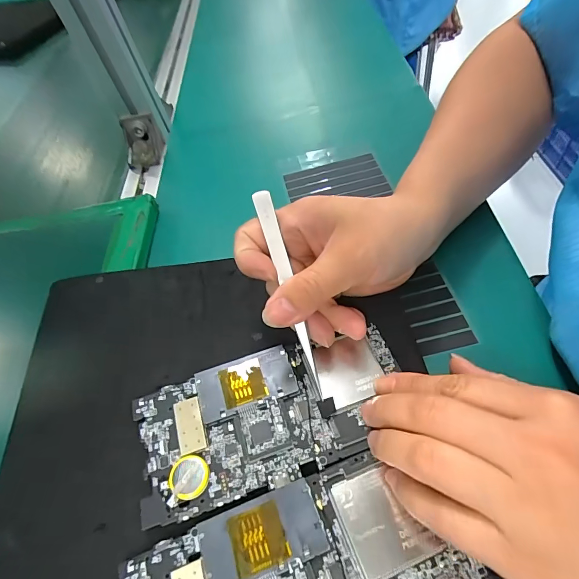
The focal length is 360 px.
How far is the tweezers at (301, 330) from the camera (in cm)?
21.3
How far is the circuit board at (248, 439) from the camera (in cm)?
20.8
